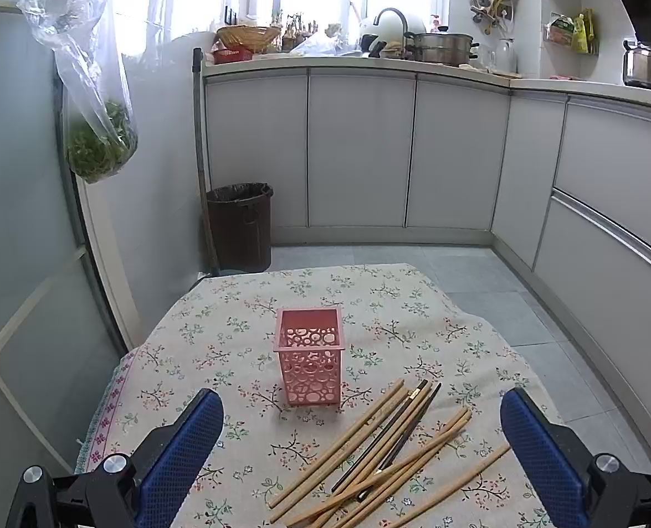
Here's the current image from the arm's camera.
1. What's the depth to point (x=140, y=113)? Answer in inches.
28.6 inches
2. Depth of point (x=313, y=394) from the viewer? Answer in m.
0.398 metres
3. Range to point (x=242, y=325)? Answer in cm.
54.6 centimetres
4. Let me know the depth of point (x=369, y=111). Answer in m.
1.199 metres
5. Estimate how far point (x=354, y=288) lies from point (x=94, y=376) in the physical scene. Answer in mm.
495 millimetres
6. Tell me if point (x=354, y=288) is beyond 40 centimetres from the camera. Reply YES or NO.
YES
